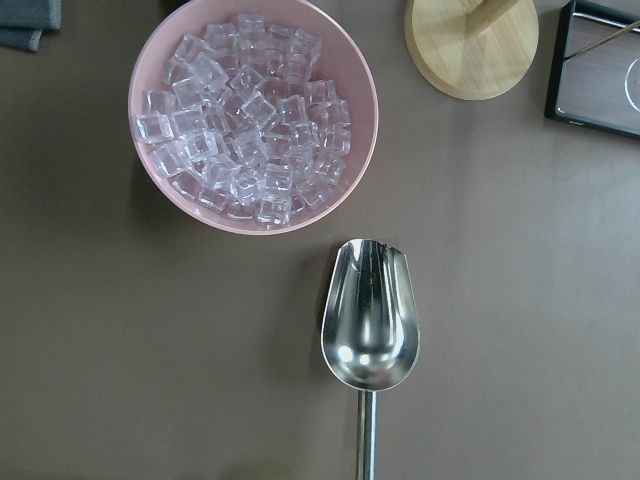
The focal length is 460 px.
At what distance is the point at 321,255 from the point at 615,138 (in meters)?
0.365

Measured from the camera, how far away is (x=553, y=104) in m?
0.506

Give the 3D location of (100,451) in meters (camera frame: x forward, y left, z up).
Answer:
(0.448, 0.215, -0.207)

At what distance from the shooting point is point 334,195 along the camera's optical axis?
1.308 feet

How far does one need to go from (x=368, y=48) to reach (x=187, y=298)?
318 millimetres

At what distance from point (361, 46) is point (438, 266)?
0.246 m

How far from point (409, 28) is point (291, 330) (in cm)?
33.7

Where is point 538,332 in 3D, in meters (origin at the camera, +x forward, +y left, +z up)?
(0.516, -0.242, -0.105)

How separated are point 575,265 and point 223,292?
390 mm

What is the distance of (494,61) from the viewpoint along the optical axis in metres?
0.493

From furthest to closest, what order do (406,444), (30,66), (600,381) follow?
(600,381)
(406,444)
(30,66)

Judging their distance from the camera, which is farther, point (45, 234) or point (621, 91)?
point (621, 91)

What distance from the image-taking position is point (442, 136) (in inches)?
19.57

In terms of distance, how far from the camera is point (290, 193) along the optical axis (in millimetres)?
405

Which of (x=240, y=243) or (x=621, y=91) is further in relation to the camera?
(x=621, y=91)

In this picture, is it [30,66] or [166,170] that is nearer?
[166,170]

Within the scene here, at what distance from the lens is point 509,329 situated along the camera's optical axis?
0.510 meters

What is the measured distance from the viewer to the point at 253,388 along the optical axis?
470mm

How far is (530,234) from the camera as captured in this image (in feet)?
1.683

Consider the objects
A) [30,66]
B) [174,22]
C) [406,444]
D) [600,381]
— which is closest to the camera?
[174,22]

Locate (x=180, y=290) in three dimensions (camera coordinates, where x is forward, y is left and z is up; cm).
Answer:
(45.8, 13.9, -5.2)

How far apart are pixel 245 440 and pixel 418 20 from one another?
0.467 metres

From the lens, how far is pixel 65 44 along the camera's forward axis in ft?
1.444
